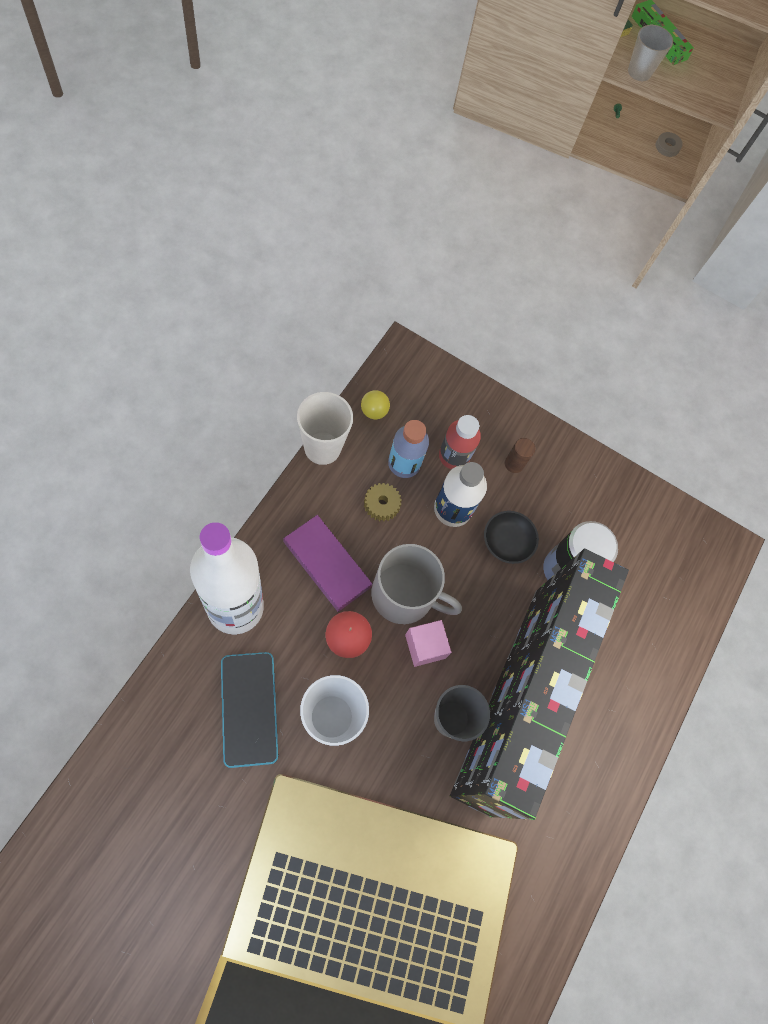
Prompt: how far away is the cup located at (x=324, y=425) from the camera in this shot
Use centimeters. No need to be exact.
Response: 116 cm

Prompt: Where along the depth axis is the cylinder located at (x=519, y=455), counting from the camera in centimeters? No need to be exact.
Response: 114 cm

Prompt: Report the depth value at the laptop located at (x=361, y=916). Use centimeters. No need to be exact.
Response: 95 cm

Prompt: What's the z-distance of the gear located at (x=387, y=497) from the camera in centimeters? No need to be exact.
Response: 113 cm

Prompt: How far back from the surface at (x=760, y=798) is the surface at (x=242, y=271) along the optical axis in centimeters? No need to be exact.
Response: 32 cm

